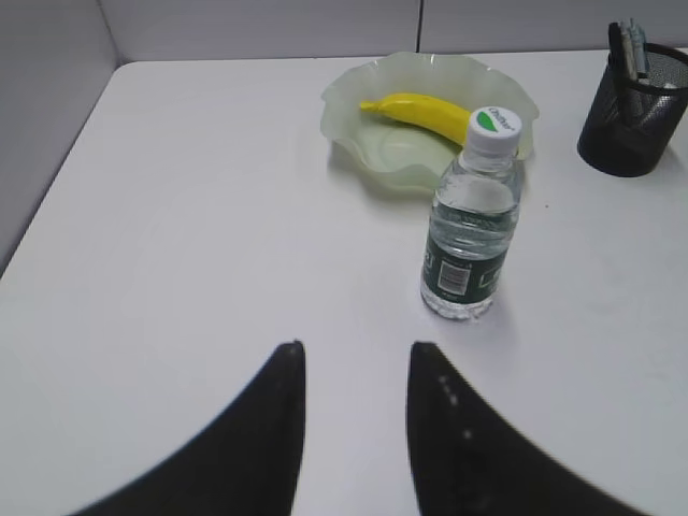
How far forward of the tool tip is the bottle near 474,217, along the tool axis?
Around 21.7 cm to go.
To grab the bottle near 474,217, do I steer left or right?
right
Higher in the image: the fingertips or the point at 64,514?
The fingertips are higher in the image.
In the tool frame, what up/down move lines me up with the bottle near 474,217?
Move the gripper 3.2 cm down.
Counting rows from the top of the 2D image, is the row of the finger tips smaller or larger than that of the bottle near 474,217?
The row number is larger for the finger tips.
